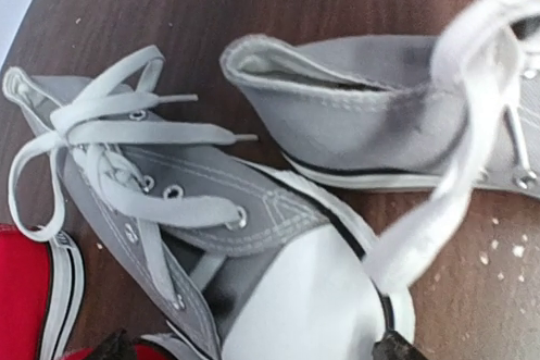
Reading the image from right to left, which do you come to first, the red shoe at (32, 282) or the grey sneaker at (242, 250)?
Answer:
The grey sneaker
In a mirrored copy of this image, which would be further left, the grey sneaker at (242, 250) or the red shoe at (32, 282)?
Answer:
The grey sneaker
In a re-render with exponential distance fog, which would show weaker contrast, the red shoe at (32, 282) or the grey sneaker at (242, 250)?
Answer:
The red shoe
